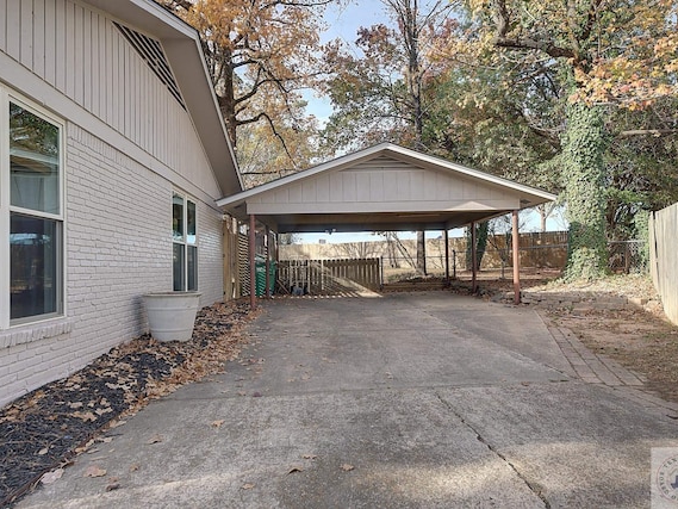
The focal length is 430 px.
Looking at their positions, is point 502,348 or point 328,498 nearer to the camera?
point 328,498

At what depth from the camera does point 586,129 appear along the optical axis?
11.6 metres

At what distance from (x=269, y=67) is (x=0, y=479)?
18132mm

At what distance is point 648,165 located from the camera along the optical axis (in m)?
15.1

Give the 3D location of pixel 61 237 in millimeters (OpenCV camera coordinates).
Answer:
(-3006, -180, 4644)

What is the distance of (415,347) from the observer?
21.4 feet

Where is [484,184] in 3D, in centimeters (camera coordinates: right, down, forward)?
(377, -182, 1113)

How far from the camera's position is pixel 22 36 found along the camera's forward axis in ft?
13.1

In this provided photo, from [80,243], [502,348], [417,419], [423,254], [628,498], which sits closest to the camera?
[628,498]

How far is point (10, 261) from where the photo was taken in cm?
382

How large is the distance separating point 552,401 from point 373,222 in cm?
1207

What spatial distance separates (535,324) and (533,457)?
5.70 metres

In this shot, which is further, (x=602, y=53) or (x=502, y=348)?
(x=602, y=53)

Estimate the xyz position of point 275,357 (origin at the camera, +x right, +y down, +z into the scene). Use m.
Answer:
(-0.90, 1.46, 6.13)

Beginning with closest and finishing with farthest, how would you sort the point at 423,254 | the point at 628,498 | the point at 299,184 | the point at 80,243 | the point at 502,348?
1. the point at 628,498
2. the point at 80,243
3. the point at 502,348
4. the point at 299,184
5. the point at 423,254

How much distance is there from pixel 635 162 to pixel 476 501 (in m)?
17.0

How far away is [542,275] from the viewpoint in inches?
689

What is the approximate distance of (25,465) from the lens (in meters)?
2.81

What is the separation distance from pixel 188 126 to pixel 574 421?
353 inches

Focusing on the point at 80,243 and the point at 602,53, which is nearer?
the point at 80,243

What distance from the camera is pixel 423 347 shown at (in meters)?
6.52

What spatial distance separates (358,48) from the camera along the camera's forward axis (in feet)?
71.0

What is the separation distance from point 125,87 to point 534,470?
6.80 metres
